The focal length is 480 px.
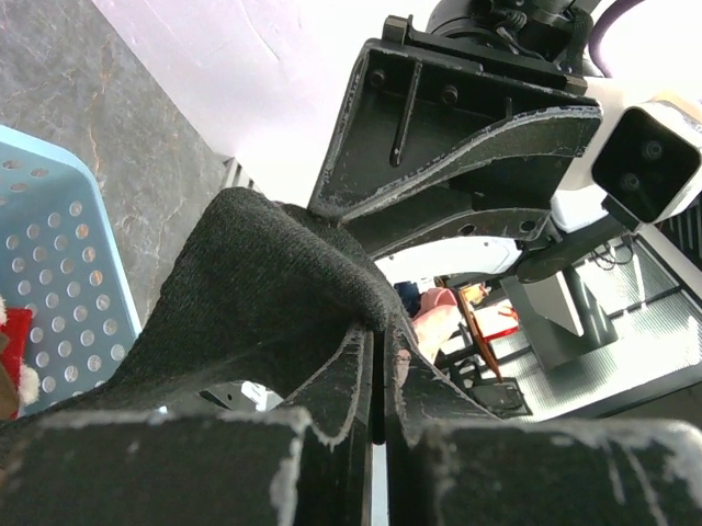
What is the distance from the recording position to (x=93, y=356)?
27.2 centimetres

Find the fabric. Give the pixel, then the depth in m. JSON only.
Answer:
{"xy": [275, 269], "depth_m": 0.134}

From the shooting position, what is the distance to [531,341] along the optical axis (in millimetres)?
3985

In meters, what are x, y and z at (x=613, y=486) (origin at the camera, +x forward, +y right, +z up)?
(0.029, 0.017, -0.015)

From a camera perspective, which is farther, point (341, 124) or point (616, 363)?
point (616, 363)

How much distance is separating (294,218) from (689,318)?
14.553ft

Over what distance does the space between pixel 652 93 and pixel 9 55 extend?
464mm

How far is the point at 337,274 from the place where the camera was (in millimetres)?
130

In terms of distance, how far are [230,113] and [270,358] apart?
602 millimetres

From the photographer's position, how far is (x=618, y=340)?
3781 mm

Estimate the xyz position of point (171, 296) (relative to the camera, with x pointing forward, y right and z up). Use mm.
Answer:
(138, -51, -9)

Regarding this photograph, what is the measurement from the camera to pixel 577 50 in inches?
10.10

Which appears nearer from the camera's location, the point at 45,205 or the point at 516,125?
the point at 516,125

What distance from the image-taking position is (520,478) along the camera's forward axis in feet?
0.10

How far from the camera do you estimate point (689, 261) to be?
3.73m

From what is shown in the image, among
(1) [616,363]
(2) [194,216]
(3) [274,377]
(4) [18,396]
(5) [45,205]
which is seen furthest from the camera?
(1) [616,363]

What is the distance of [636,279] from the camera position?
3.99 meters

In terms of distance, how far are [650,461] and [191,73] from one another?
704mm
